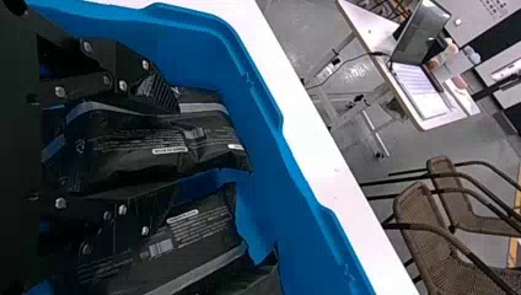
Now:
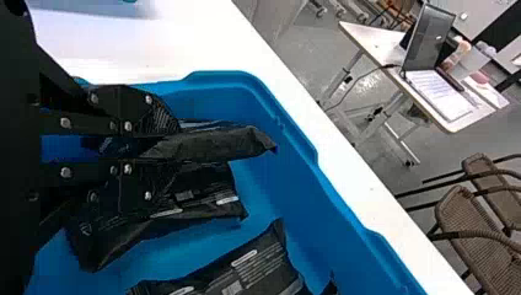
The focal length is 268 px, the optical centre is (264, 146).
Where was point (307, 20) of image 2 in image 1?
out of view
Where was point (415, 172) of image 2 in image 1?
[383, 165]
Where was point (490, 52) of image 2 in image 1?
[475, 58]
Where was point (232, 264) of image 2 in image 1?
[168, 221]
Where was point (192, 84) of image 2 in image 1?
[153, 17]
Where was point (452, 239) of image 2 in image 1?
[404, 229]
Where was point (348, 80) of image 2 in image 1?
[335, 62]
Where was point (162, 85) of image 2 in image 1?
[115, 9]
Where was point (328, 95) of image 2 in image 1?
[313, 74]
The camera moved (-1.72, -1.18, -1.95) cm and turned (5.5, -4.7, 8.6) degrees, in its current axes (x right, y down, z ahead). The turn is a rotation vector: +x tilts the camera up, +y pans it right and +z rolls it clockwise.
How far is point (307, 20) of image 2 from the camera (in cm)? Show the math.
In image 1: out of view, so can't triangulate
Depth by eye ≈ 297.6 cm
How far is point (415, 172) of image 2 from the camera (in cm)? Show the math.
In image 1: (383, 165)
Lens distortion: small
Without the rotation = (383, 165) rotated by (-5.5, 4.7, -8.6) degrees = (415, 172)
Disparity in x = 415 - 415 = 0 px, too small to triangulate
Depth by eye ≈ 202.3 cm
